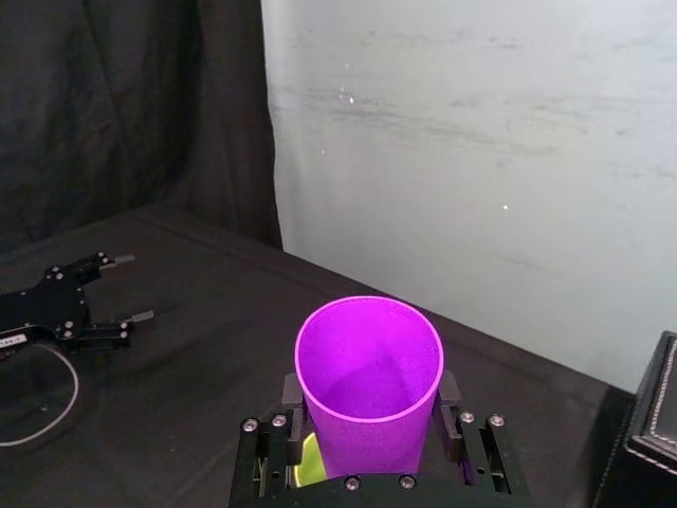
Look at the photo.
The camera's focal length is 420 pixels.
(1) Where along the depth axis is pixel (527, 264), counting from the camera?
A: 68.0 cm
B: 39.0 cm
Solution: A
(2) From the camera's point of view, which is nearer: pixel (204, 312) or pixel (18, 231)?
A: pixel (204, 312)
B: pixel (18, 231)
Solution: A
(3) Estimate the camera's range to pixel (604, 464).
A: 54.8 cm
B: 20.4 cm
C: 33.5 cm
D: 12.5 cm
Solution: C
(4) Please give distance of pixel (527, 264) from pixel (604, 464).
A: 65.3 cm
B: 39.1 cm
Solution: B
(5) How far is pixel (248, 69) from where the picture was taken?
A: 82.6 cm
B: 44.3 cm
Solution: A
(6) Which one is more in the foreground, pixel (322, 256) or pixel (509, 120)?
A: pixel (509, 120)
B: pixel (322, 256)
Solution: A
